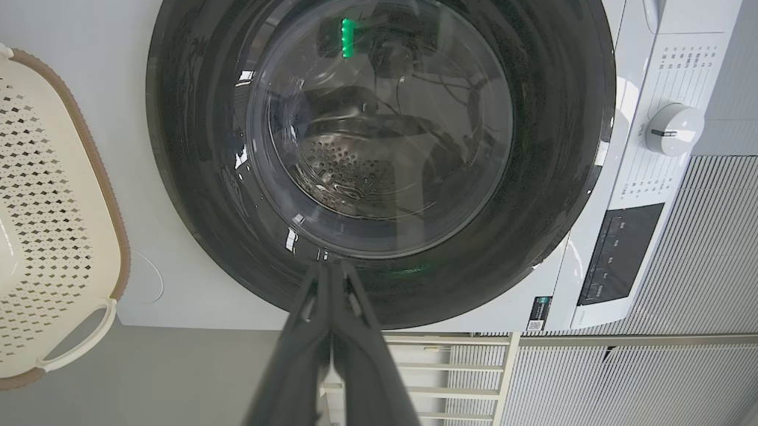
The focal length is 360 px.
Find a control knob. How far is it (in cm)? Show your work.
Position in the image: (672, 127)
Edges: (666, 155), (682, 103)
Size in the image = √((682 - 666)² + (155 - 103)²) = 54 px
True size ≈ 5.0 cm
Distance from the camera = focal length × true size / size in the image = 360 × 5.0 / 54 = 33.3 cm
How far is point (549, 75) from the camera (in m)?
0.318
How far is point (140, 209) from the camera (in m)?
0.456
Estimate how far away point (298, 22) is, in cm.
34.8
